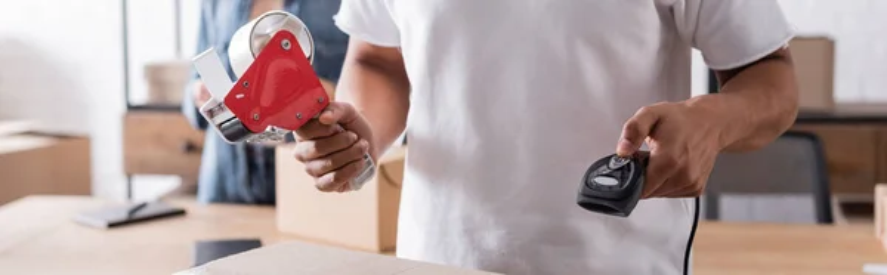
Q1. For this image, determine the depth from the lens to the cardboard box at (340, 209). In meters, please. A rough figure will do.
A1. 2.76 meters, roughly.

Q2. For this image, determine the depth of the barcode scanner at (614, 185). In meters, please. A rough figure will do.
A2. 1.69 meters, roughly.

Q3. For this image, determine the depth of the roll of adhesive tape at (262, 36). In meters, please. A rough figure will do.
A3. 1.77 meters, roughly.

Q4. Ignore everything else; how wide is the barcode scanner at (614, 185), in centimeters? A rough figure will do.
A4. roughly 7 centimeters

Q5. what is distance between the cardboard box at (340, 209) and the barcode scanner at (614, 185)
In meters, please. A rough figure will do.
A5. 1.14 meters or so.

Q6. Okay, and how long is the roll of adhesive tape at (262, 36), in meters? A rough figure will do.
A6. About 0.09 meters, I think.

